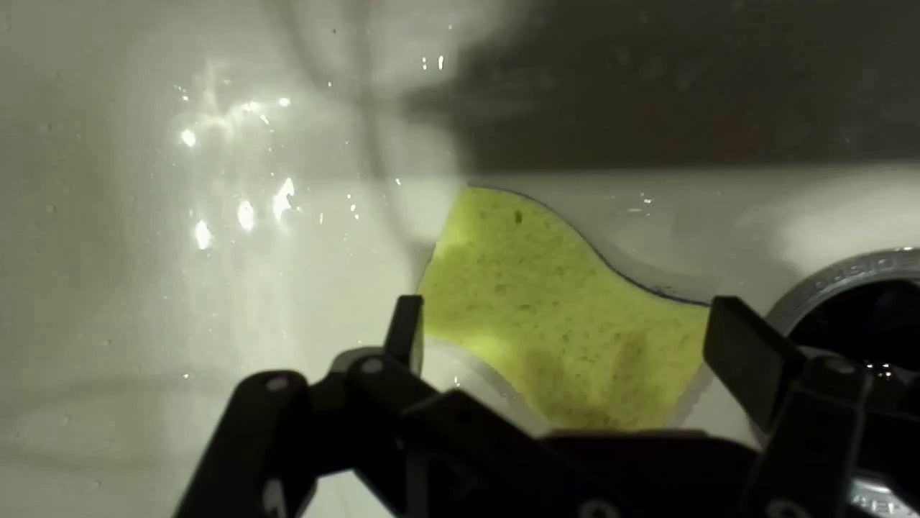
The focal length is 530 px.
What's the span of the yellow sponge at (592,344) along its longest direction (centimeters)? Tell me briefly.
The object referred to as the yellow sponge at (592,344) is roughly 12.1cm long.
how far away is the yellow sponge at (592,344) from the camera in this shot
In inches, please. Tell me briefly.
Seen from the camera, the yellow sponge at (592,344) lies at a depth of 8.9in.
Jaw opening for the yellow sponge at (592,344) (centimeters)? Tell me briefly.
The true width of the yellow sponge at (592,344) is 7.0cm.
